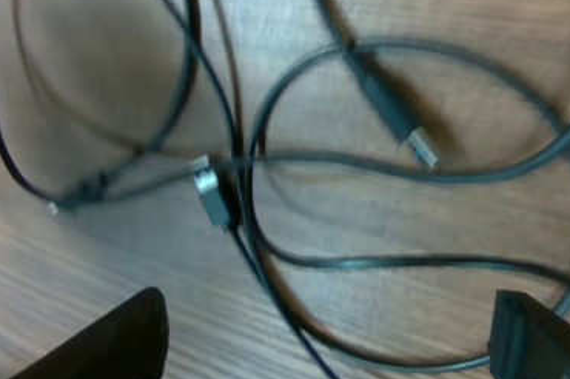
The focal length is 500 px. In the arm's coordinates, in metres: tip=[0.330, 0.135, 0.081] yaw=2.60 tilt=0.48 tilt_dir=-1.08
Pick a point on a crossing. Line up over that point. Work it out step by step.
Crossing: at (245, 160)
Going straight down, the gripper lands at: (445, 183)
Gap right in the picture ≈ -0.086 m
Gap up in the picture ≈ -0.002 m
Picture right, in the arm's axes = (cos(yaw), sin(yaw)) = (cos(2.60), sin(2.60)) = (-0.857, 0.516)
Picture up, in the arm's axes = (-sin(yaw), cos(yaw)) = (-0.516, -0.857)
Move = gap right · picture right + gap up · picture up = -0.086 · (-0.857, 0.516) + (-0.002) · (-0.516, -0.857) = (0.075, -0.043) m
Target = tip + move = (0.330, 0.135) + (0.075, -0.043) = (0.405, 0.092) m
Length of the move = √(0.075² + (-0.043)²) = 0.086 m
Lined up before the move (within 0.02 m)? 0.086 ≥ 0.02, so no
